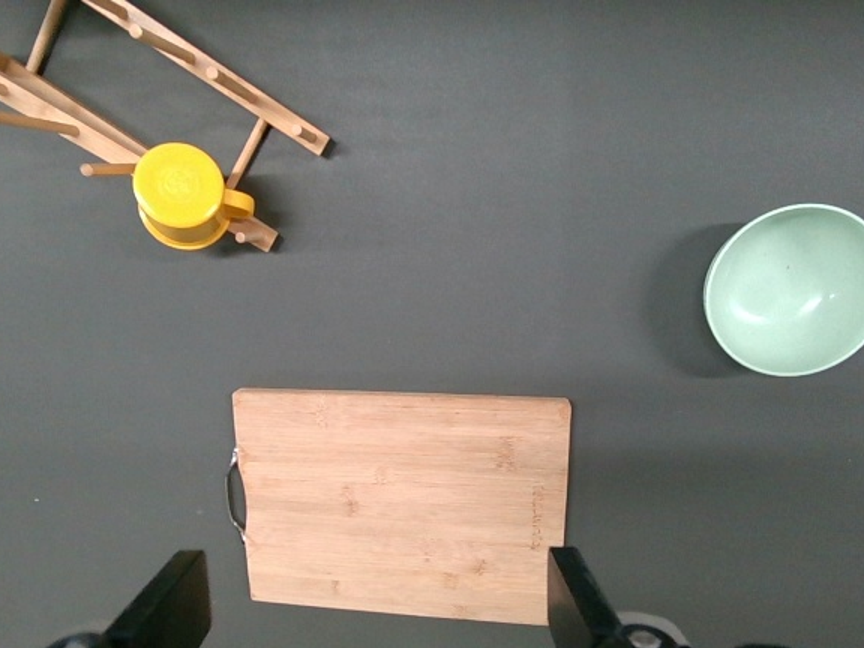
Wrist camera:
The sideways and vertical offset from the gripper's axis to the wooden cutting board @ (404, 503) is 0.3 centimeters left and 11.0 centimeters down.
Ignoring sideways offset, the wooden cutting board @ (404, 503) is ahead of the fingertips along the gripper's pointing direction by 40.7 centimeters.
